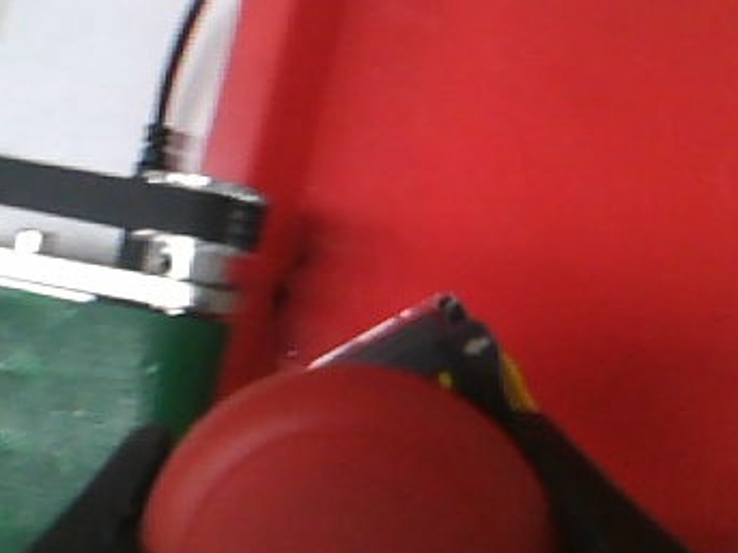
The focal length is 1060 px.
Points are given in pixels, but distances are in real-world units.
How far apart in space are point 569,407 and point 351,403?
19.3 centimetres

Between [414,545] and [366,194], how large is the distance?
0.195 metres

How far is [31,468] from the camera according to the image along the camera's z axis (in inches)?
8.14

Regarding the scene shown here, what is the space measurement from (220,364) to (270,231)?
0.154 ft

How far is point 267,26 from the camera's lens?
9.81 inches

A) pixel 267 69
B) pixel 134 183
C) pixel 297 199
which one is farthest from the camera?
pixel 297 199

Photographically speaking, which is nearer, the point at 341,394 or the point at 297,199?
the point at 341,394

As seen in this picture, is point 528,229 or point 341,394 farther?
point 528,229

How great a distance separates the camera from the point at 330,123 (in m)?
0.277

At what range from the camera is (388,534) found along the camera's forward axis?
8.7 centimetres

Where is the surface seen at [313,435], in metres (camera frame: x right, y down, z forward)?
(-0.005, 0.013, 0.090)

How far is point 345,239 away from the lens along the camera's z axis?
10.87 inches

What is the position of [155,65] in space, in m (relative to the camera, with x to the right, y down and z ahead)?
(-0.057, -0.057, 0.280)

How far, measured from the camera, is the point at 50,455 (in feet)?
0.679

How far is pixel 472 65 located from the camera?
28.0 cm

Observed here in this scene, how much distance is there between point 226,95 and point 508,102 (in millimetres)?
78

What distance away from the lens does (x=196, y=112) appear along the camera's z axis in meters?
0.276

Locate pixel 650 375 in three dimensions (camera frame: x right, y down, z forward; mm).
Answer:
(72, 25, 277)

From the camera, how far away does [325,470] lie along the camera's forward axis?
89mm

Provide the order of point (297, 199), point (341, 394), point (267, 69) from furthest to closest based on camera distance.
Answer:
point (297, 199)
point (267, 69)
point (341, 394)

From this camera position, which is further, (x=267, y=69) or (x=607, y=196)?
(x=607, y=196)

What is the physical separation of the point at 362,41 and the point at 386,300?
0.069 m
